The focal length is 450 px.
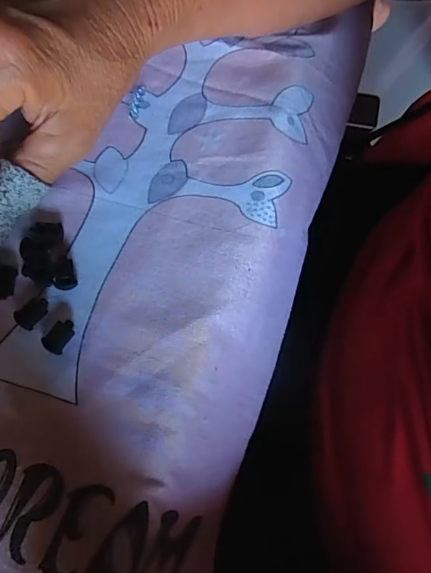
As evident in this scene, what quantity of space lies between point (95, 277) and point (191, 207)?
2.38 inches

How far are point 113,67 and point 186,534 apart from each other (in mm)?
203

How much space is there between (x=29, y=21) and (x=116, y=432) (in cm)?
16.7

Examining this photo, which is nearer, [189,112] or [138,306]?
[138,306]

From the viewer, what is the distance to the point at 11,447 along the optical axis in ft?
0.590

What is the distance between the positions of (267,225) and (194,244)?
3.9 centimetres

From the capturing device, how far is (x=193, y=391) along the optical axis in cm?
20.2

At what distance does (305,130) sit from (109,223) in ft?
0.398

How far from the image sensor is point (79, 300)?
0.205 metres

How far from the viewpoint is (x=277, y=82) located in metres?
0.256

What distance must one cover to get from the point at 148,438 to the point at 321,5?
246 millimetres

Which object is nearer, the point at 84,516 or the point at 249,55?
the point at 84,516

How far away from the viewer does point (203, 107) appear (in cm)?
24.9

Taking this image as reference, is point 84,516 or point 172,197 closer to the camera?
point 84,516

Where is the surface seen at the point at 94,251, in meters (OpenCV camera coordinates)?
(-0.061, -0.018, 0.213)

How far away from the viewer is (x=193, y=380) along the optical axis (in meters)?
0.203

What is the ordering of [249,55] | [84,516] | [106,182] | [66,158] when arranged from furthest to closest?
[249,55]
[106,182]
[66,158]
[84,516]

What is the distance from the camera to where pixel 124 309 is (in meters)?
0.207

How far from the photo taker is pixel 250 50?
0.265m

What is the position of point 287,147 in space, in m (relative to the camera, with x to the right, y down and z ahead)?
(0.035, -0.075, 0.248)

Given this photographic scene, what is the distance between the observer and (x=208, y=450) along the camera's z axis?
0.671 feet

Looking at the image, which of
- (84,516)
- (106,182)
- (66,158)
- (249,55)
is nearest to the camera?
(84,516)

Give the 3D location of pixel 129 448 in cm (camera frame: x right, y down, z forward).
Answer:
(-3.8, 6.7, 18.8)
